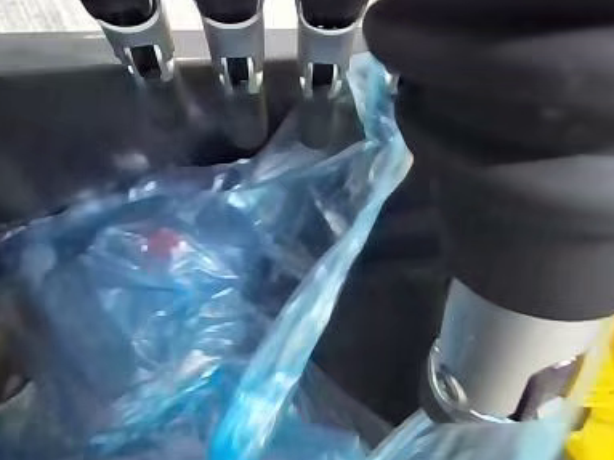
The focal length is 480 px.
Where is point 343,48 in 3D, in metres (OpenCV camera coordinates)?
(0.011, -0.051, 0.134)

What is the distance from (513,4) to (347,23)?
0.082 metres

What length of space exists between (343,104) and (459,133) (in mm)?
85

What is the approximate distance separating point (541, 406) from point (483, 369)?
0.60 inches

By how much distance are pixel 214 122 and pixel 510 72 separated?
0.146 m

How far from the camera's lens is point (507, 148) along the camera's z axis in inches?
2.36

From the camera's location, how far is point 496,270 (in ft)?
0.237

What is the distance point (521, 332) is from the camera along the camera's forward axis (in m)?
0.077

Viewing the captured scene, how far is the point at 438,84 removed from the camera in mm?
61

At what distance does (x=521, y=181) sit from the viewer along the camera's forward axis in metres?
0.060

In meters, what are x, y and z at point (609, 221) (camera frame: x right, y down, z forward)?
(0.038, -0.001, 0.059)

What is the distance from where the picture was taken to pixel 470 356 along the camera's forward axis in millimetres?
84

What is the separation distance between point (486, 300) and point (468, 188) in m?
0.022

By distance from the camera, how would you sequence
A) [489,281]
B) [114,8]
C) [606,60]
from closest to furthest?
1. [606,60]
2. [489,281]
3. [114,8]

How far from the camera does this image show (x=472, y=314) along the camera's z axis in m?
0.080

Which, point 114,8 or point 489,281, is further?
point 114,8

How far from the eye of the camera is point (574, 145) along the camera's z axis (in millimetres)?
56

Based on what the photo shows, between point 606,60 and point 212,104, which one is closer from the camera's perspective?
point 606,60

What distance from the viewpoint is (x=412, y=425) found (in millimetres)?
90

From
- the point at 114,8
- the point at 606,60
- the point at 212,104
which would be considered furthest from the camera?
the point at 212,104

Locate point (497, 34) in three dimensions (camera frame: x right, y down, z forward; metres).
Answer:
(0.022, -0.023, 0.054)
